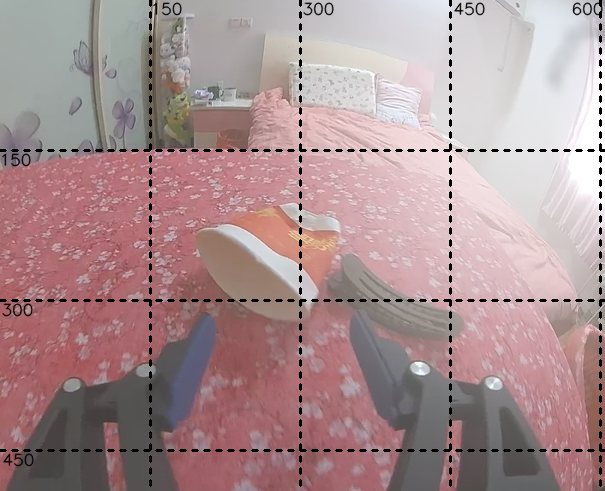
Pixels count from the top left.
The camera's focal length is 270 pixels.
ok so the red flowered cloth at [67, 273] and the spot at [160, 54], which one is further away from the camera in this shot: the spot at [160, 54]
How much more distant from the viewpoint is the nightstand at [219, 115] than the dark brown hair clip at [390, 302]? 1408mm
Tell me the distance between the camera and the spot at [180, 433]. 98mm
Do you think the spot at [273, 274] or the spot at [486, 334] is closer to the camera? the spot at [273, 274]
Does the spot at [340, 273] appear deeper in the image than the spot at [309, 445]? yes
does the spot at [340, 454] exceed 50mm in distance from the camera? yes
